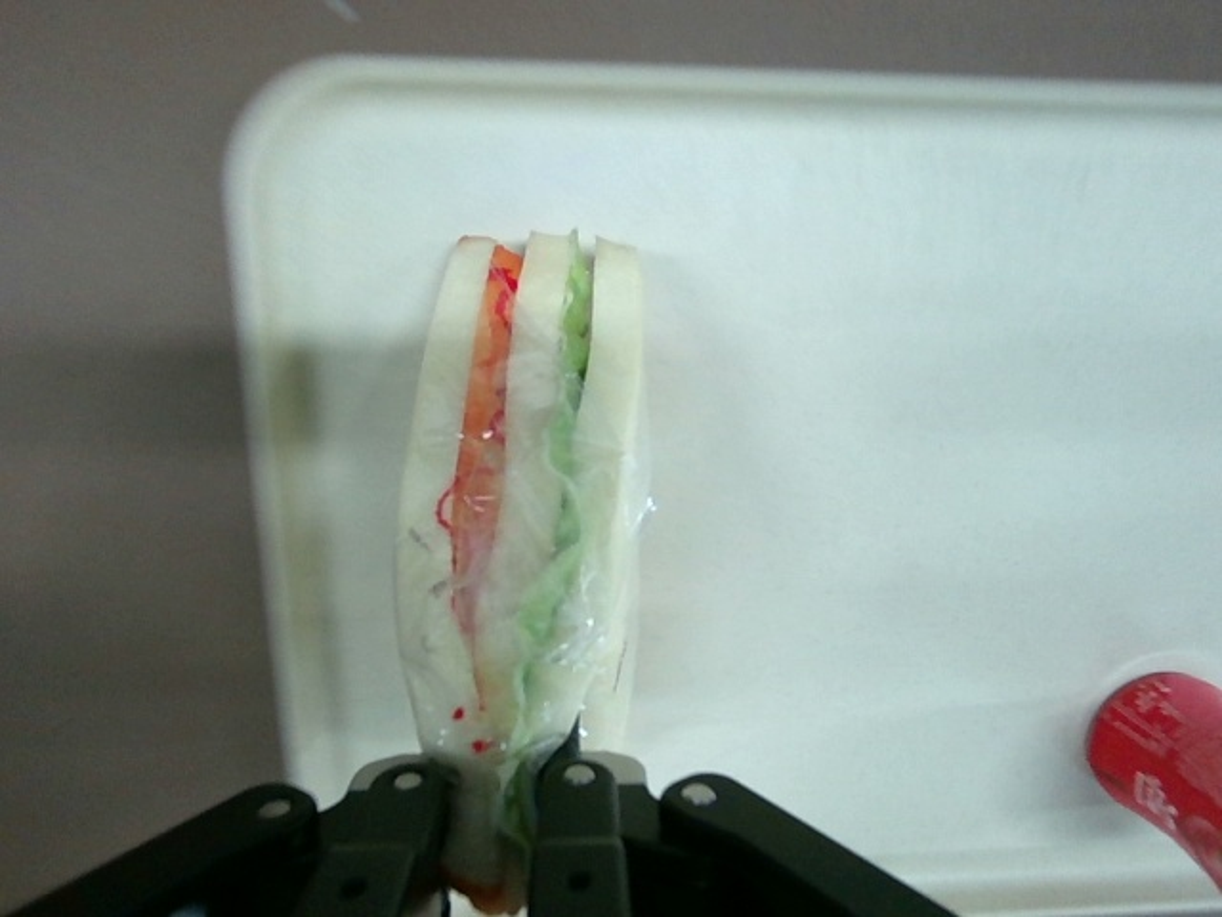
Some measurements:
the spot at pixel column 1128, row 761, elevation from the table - 1.8 centimeters
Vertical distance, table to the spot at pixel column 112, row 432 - 0.0 centimeters
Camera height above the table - 21.8 centimeters
